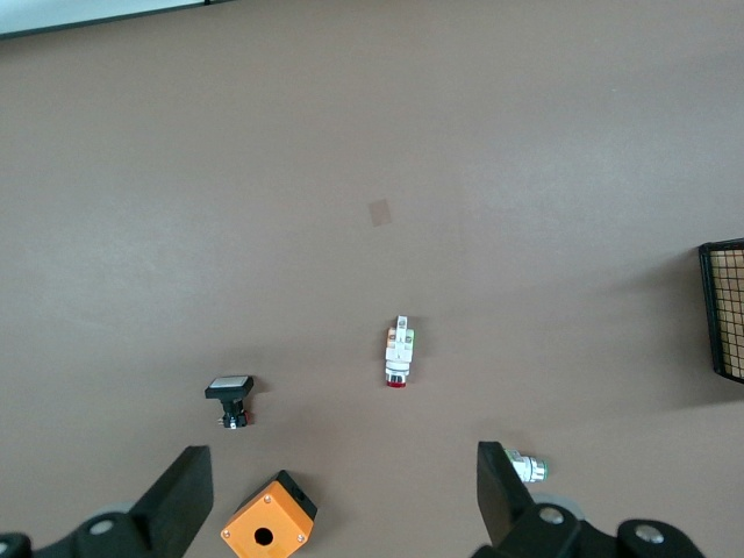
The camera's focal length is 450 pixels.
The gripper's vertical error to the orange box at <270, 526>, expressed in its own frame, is 241mm down.
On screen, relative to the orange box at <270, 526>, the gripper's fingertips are higher.
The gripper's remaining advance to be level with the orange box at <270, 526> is 322mm.
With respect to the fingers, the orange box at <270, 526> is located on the left.
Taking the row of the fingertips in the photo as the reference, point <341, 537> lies below it.
